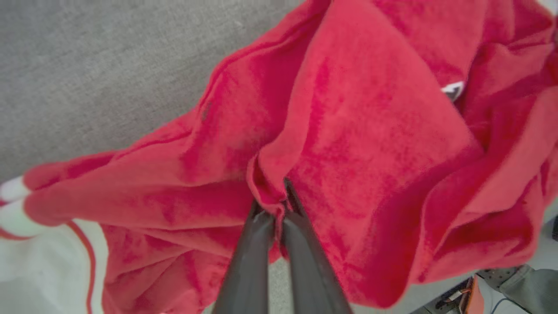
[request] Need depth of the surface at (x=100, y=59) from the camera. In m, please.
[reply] 0.115 m
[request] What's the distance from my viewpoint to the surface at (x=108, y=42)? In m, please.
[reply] 0.114 m
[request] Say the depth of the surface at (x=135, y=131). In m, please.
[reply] 0.120 m
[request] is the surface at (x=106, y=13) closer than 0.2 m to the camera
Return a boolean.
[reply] True
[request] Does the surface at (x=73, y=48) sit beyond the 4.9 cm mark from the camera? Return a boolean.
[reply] True
